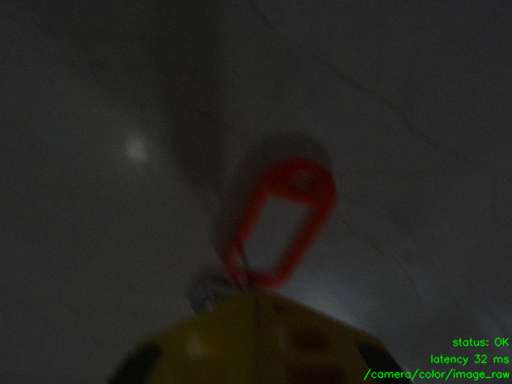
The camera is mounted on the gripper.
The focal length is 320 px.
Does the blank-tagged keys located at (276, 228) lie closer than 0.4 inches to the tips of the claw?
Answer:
No
